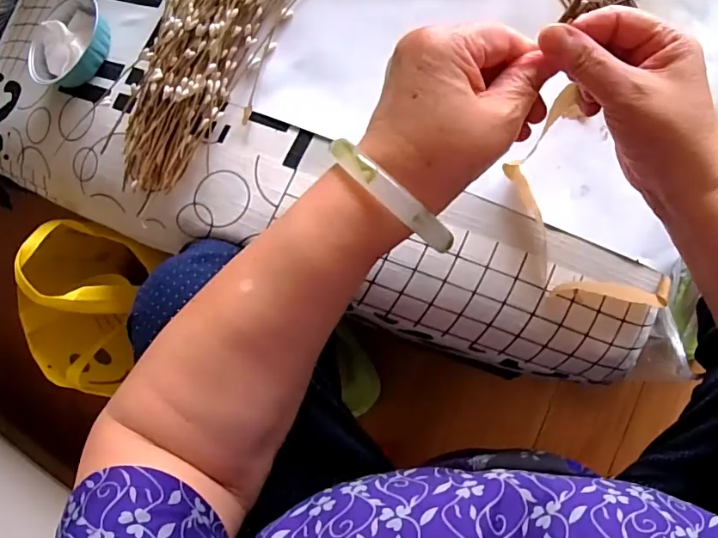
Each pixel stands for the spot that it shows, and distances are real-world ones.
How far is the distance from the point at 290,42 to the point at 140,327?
22.2 centimetres

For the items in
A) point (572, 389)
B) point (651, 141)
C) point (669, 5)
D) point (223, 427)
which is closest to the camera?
point (651, 141)

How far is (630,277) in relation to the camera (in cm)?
32.9

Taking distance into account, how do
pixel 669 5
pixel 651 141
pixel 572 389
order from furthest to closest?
pixel 572 389
pixel 669 5
pixel 651 141

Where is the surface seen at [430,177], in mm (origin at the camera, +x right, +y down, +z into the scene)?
(32, -41, 233)

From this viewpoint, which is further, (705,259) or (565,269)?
(565,269)

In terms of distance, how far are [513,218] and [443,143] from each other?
129 millimetres

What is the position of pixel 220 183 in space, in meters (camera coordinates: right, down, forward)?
(-0.101, -0.059, 0.365)

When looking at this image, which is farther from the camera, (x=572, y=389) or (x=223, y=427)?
(x=572, y=389)

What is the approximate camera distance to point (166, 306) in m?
0.311

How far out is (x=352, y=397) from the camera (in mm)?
758

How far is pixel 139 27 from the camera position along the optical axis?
38.9cm

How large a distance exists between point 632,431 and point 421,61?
0.692 m

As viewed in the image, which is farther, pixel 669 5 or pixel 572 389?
pixel 572 389

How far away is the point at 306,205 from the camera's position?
0.815 feet

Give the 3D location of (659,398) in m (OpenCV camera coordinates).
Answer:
(0.441, 0.202, 0.683)

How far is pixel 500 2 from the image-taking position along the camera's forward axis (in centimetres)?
33.8

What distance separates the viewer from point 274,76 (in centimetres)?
36.7

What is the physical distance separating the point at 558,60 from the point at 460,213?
0.134 m

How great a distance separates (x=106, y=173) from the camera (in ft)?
1.271

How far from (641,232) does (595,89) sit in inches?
5.87

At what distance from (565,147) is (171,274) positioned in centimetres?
27.4

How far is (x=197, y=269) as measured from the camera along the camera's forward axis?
0.324 m
